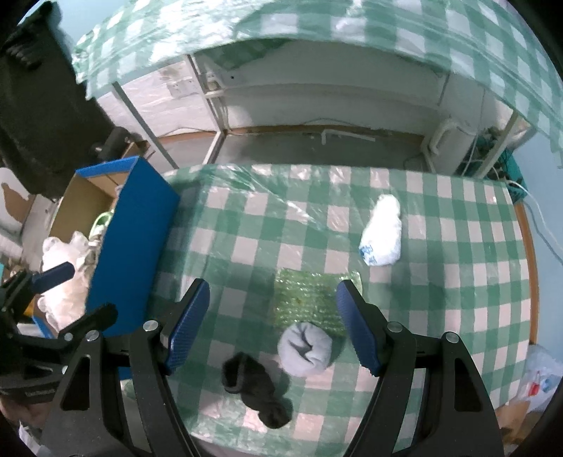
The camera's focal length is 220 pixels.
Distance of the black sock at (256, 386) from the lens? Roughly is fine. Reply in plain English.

17 centimeters.

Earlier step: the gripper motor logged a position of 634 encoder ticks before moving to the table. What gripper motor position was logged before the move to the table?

The logged gripper motor position was 634 encoder ticks.

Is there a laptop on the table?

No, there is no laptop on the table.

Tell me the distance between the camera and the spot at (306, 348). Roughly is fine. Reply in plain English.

Its depth is about 19 centimeters.

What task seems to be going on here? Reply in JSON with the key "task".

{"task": "picking up or sorting small soft items on a table"}

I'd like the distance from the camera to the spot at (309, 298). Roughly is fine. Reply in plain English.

Looks like 23 centimeters.

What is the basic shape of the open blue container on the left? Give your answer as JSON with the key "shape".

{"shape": "rectangular box"}

